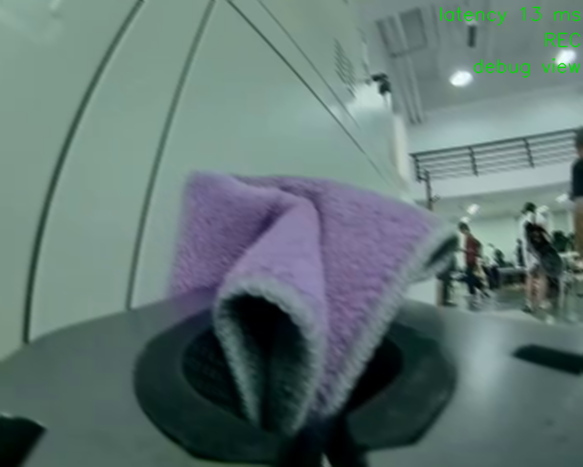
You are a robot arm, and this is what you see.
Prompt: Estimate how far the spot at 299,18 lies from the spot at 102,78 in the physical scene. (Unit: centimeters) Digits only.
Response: 19.1

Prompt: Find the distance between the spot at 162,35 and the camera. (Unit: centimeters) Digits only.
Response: 6.9

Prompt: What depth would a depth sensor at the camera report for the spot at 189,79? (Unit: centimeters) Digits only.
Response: 8.4

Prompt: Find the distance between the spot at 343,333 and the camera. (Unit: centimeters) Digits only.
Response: 6.4

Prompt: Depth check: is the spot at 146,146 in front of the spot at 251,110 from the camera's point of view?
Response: yes

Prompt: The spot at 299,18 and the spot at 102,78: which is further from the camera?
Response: spot at 299,18

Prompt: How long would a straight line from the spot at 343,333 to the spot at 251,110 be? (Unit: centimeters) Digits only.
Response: 11.1

